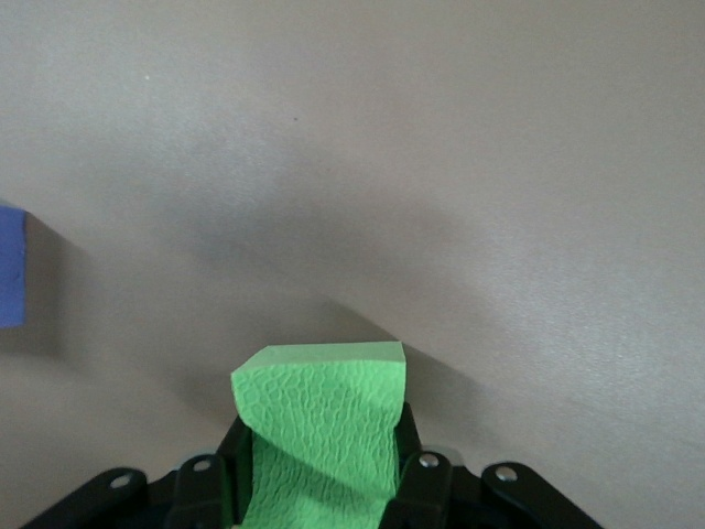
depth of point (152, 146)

21.5cm, roughly.

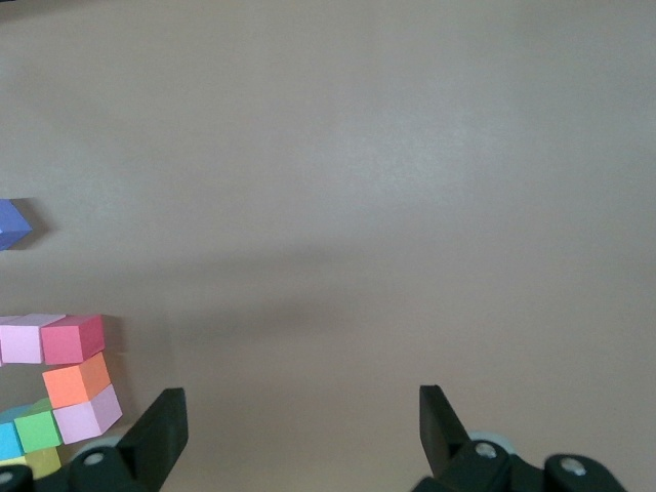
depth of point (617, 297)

62.3cm, roughly.

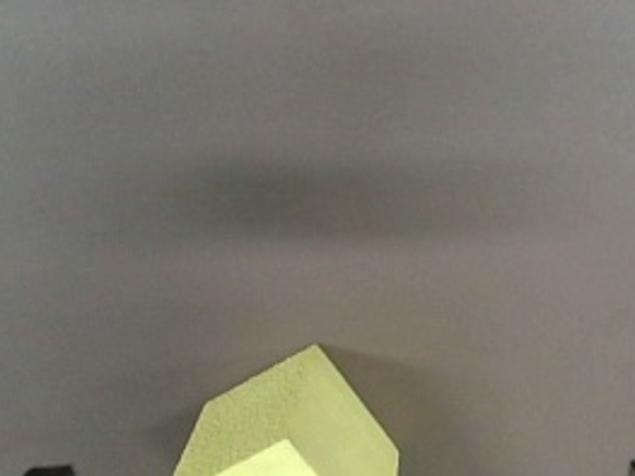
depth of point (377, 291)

37.5cm, roughly.

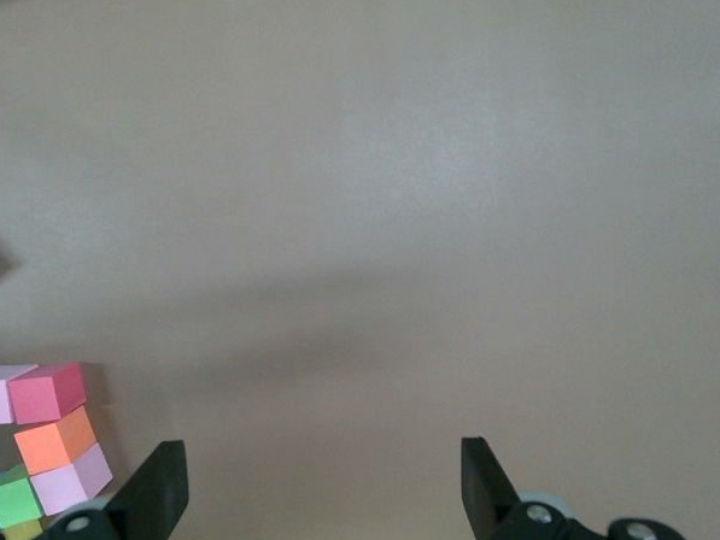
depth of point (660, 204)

60.3cm, roughly.

